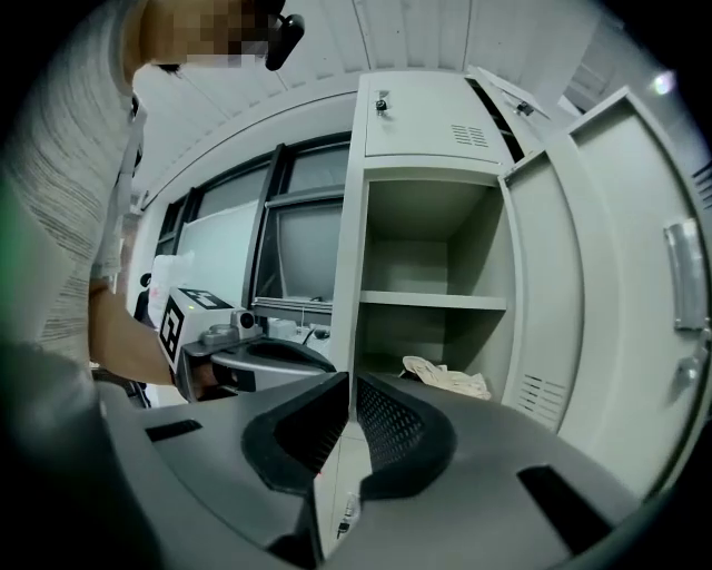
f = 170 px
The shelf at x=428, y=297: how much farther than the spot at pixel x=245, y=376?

6.0 inches

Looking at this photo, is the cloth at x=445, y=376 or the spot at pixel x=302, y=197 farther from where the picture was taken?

the spot at pixel x=302, y=197

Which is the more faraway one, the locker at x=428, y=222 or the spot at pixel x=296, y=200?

the spot at pixel x=296, y=200

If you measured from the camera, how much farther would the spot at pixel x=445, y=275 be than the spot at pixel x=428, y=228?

3.9 inches

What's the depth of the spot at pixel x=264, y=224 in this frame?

45.2 inches

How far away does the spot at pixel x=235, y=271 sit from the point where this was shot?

50.0 inches

